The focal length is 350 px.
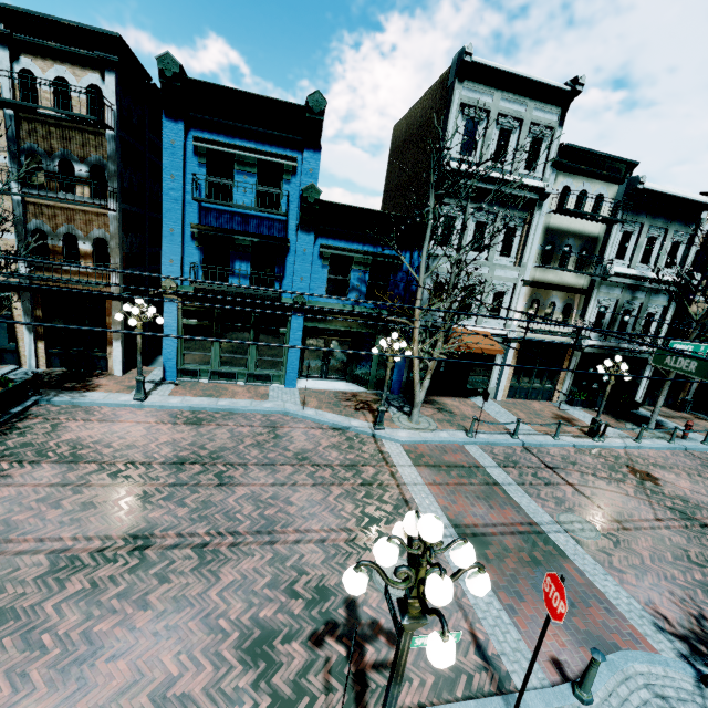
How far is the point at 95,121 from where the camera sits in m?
11.5

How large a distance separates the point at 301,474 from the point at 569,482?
29.0ft

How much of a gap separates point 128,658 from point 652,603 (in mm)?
9896

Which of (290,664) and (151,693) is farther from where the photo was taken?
(290,664)

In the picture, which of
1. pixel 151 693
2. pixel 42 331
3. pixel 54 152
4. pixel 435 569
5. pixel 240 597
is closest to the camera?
pixel 435 569

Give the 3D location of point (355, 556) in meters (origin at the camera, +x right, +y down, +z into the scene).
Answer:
(0.04, 4.32, 7.54)

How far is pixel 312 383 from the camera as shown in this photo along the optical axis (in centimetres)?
1678

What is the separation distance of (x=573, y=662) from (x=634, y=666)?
108cm

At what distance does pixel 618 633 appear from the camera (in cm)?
668

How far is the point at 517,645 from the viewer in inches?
243

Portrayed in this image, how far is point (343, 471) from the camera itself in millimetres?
10500

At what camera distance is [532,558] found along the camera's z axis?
8227 millimetres

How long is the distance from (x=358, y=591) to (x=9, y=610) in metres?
6.21

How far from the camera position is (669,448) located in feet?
51.5

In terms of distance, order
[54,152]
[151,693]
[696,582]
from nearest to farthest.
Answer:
[151,693] → [696,582] → [54,152]

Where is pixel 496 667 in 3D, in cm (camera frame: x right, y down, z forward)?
(232, 513, 579)

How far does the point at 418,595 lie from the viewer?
336cm

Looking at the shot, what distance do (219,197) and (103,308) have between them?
6.39 meters

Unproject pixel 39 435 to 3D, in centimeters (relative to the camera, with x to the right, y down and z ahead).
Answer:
(-897, 232, 1009)

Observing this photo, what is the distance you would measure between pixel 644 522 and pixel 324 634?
985 centimetres

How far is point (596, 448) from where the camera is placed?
14.7m

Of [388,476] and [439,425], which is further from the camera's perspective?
[439,425]
